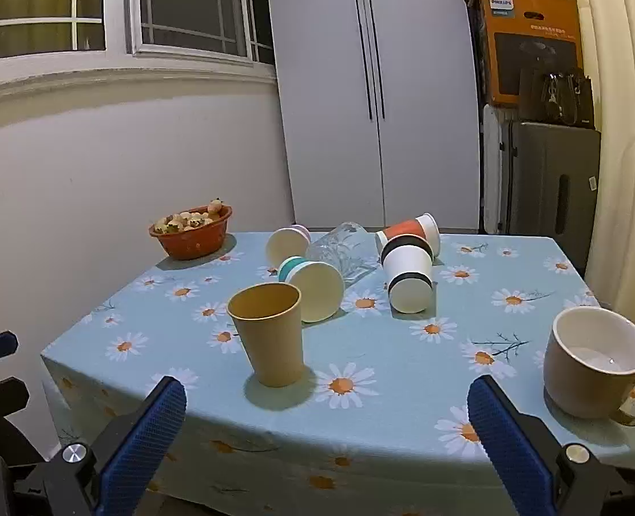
The estimated depth of the spot at pixel 452,147 from the camera is 1584 mm.
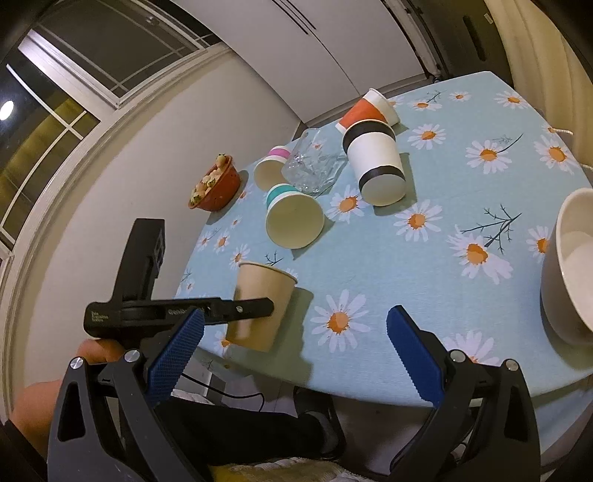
The estimated depth of the spot at pixel 470,195 from the camera is 181 mm.
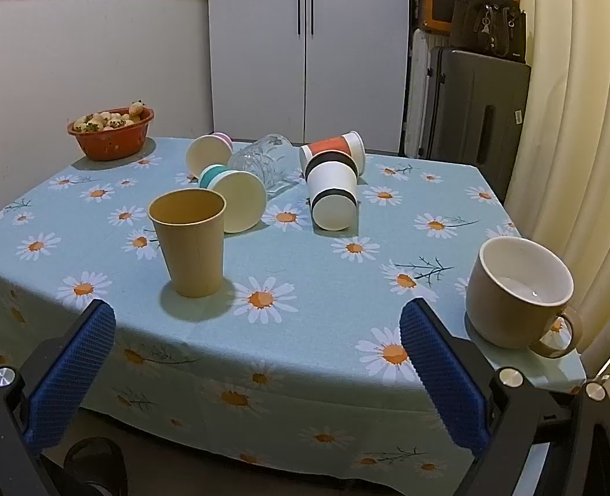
The estimated depth of the spot at pixel 126,172 from the camera is 562 mm.
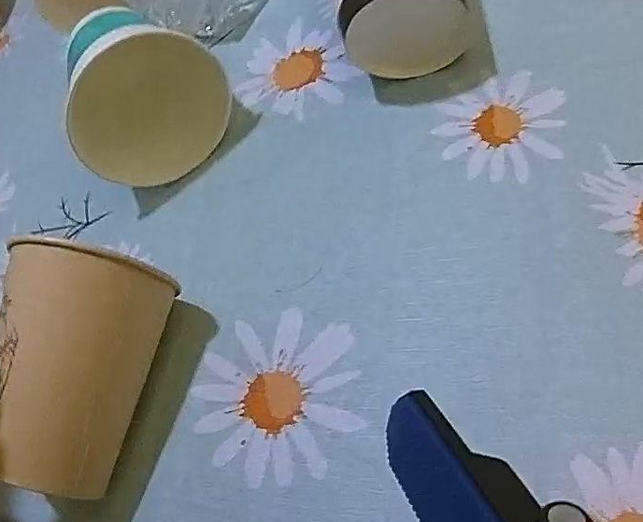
The estimated depth of the spot at pixel 12,52 from the camera is 409 mm.
